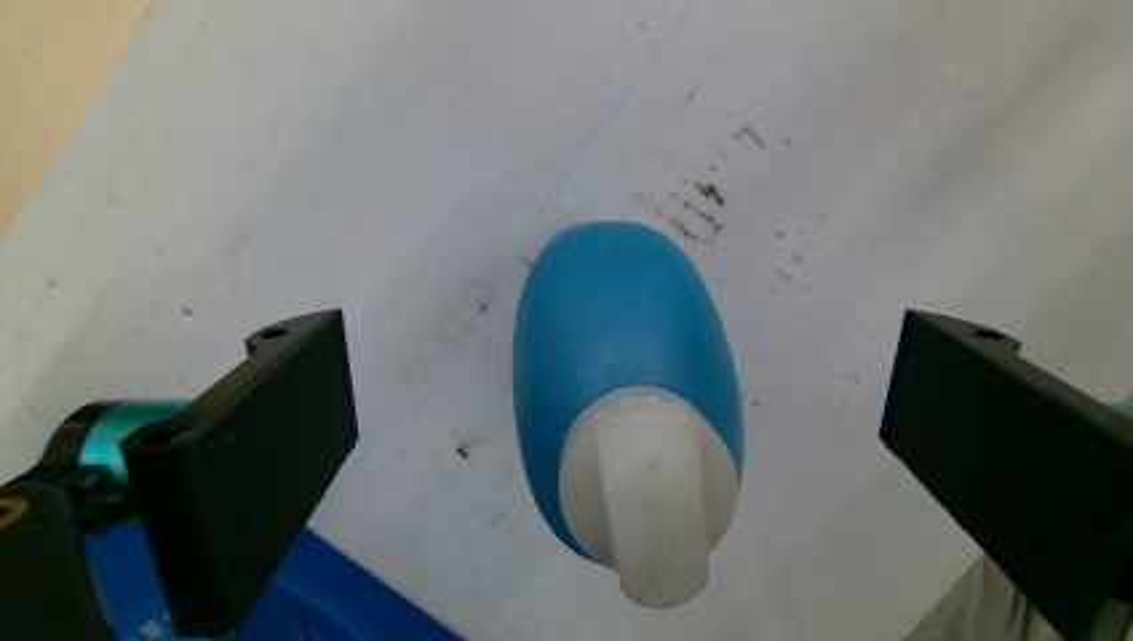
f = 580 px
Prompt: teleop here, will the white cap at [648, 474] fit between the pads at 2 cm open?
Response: No.

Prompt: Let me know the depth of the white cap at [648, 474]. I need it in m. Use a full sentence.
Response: In this image, the depth of the white cap at [648, 474] is roughly 0.098 m.

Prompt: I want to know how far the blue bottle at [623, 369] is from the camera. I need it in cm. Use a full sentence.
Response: The blue bottle at [623, 369] appears at a camera distance of 11.9 cm.

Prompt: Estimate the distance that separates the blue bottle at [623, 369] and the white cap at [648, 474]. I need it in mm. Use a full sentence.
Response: A string stretched from the blue bottle at [623, 369] to the white cap at [648, 474] would measure 27 mm.

